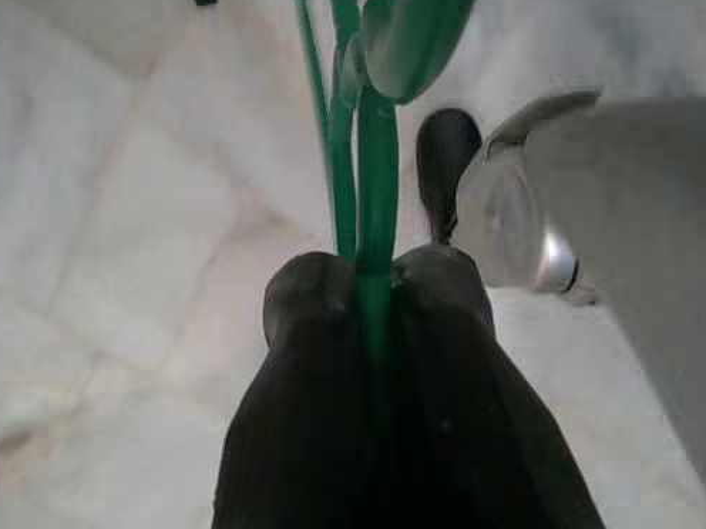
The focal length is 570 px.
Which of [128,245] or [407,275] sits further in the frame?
[128,245]

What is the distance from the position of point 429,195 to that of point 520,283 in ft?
1.029

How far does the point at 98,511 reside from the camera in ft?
2.411

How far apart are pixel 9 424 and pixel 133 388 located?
17.8 centimetres

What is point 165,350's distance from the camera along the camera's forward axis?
0.668 m

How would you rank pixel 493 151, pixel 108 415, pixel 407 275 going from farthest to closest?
pixel 108 415 > pixel 493 151 > pixel 407 275

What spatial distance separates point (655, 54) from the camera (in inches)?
22.54

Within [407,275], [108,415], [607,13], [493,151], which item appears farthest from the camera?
[108,415]

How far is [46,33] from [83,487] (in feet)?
1.824

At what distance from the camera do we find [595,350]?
653 mm

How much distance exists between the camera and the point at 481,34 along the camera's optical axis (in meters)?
0.571

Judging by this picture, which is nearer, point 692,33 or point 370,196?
point 370,196

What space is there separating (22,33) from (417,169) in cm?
44.2

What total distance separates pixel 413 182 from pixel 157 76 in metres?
0.293

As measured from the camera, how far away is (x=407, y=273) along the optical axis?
88 mm

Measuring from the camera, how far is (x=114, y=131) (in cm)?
60.3

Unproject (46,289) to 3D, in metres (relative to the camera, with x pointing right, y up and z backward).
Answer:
(-0.363, -0.030, -0.652)

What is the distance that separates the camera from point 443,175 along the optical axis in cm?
58.5

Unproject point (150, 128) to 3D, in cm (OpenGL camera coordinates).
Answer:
(-21.9, 14.6, -60.1)

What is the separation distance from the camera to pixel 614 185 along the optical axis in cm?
20.4

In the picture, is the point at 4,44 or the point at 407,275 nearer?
the point at 407,275

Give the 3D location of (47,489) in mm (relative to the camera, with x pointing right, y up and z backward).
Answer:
(-403, -298, -729)

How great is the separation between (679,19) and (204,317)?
1.910 feet
